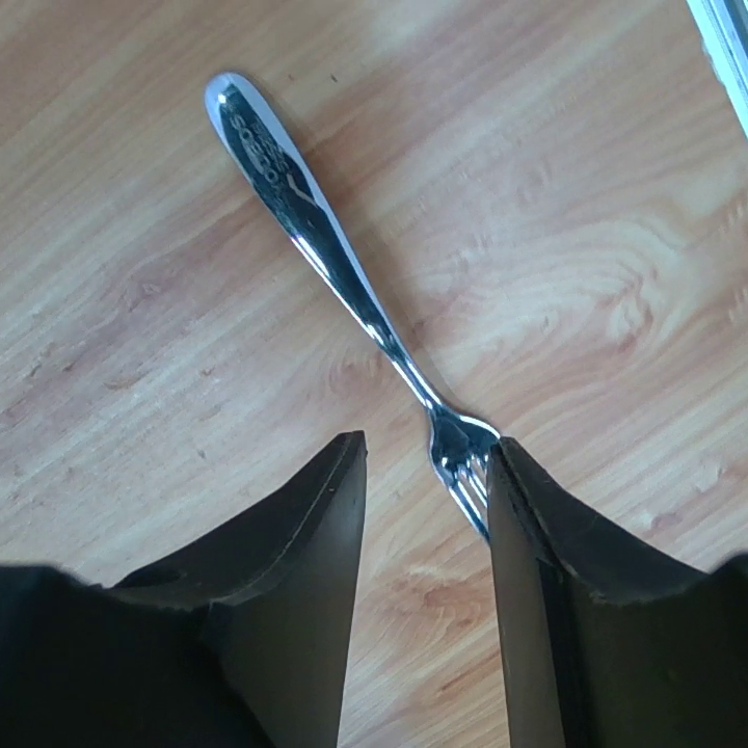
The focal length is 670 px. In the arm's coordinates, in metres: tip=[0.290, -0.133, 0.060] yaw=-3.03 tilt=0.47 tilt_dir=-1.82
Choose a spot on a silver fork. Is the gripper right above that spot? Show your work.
Silver fork: pixel (251, 131)
Where the gripper would land: (396, 363)
Error right in the picture ≈ -0.032 m
Error up in the picture ≈ 0.064 m
Picture right, in the arm's axes = (cos(yaw), sin(yaw)) = (cos(-3.03), sin(-3.03)) = (-0.994, -0.111)
Picture up, in the arm's axes = (-sin(yaw), cos(yaw)) = (0.111, -0.994)
Move = error right × picture right + error up × picture up = -0.032 × (-0.994, -0.111) + 0.064 × (0.111, -0.994) = (0.039, -0.060) m
Target = tip + move = (0.290, -0.133) + (0.039, -0.060) = (0.329, -0.193) m
Distance to move = √(0.039² + (-0.060)²) = 0.072 m
Lined up (within 0.02 m)? 0.072 ≥ 0.02, so no
